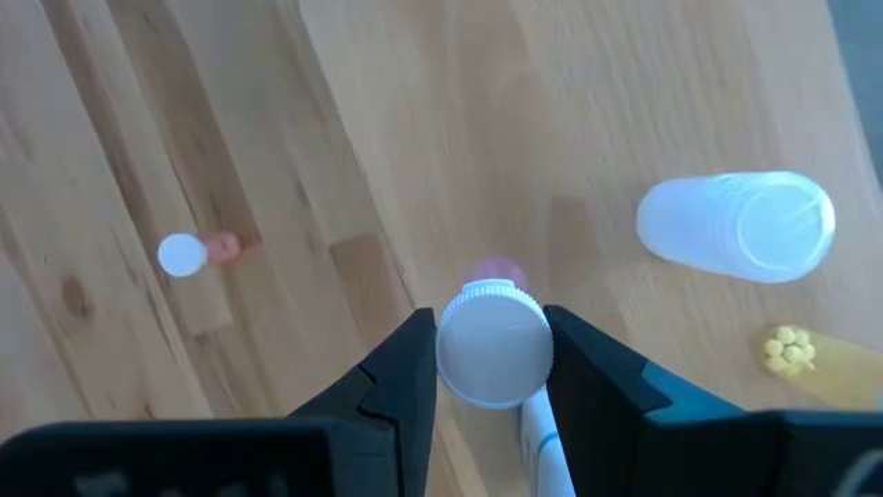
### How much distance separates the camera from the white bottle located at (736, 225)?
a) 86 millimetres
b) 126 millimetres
b)

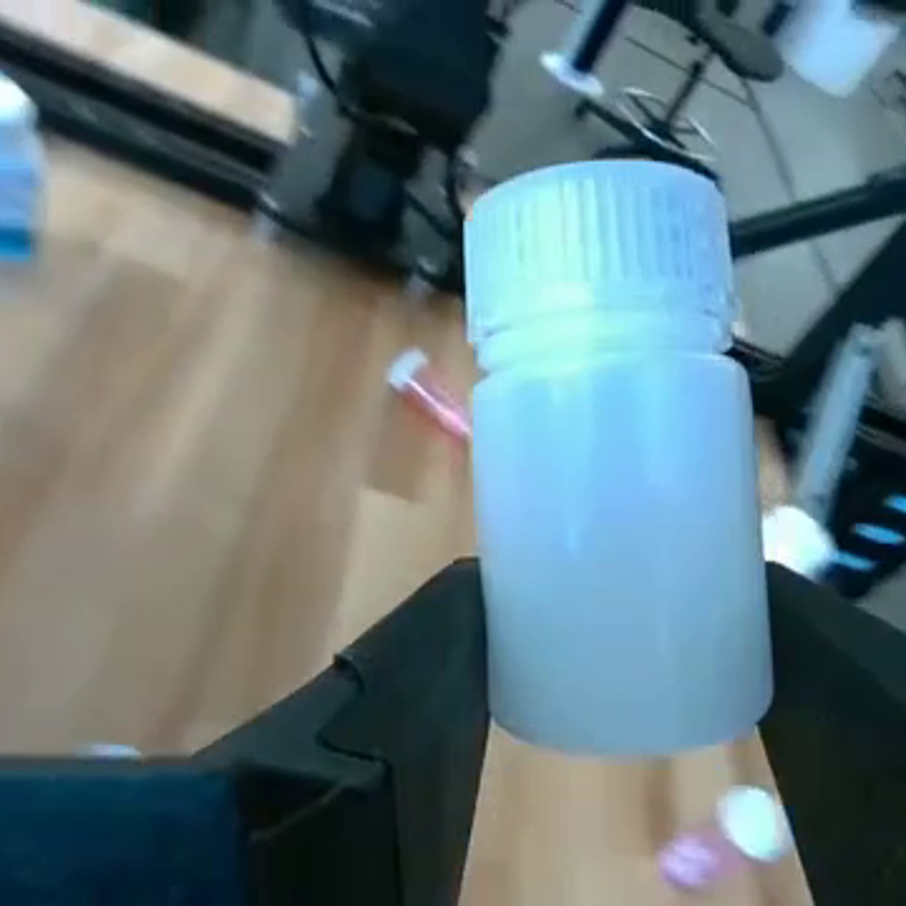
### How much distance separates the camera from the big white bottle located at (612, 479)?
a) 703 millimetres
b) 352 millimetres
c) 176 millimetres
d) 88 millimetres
d)

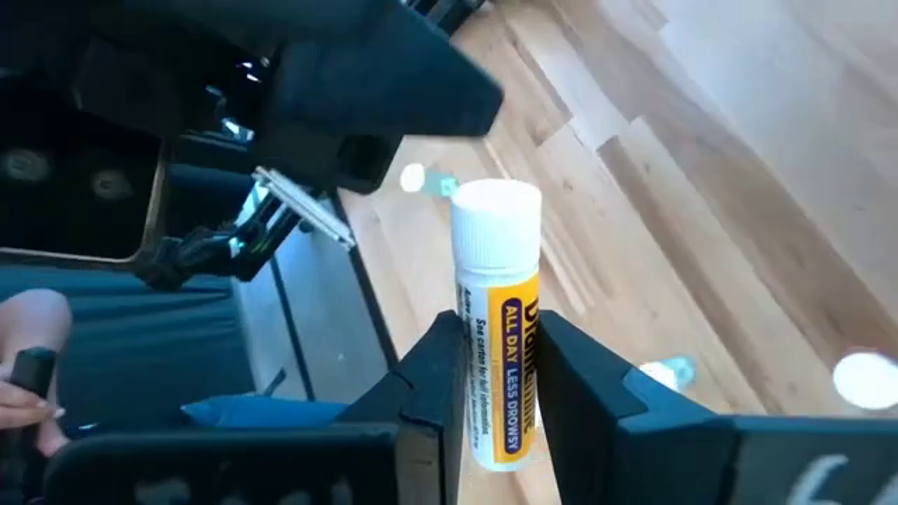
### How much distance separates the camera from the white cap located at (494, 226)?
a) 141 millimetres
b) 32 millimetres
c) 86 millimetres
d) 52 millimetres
c)

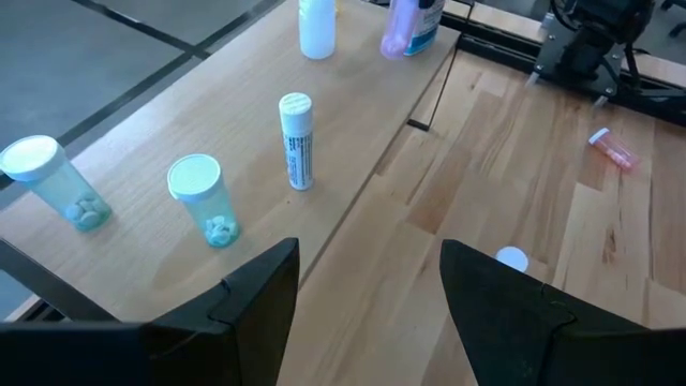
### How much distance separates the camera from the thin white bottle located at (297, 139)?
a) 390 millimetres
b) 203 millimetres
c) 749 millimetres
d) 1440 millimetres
b)

